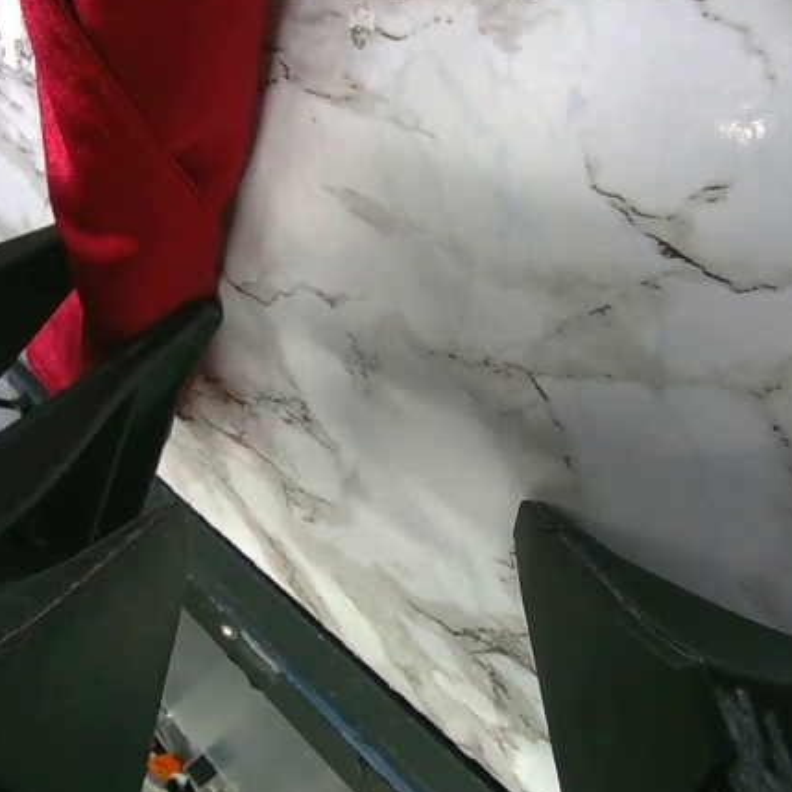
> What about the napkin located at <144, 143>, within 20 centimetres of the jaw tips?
yes
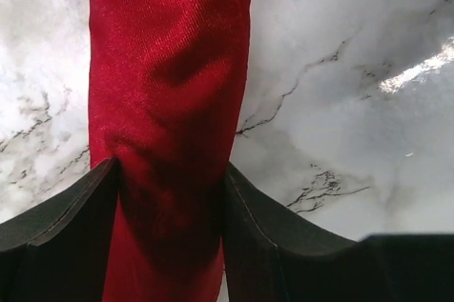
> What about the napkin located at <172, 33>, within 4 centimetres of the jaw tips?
no
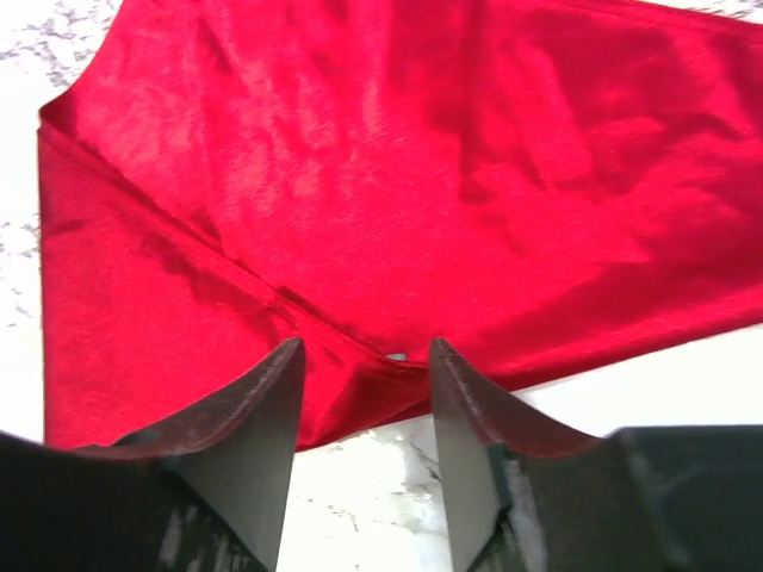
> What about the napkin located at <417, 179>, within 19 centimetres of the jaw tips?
yes
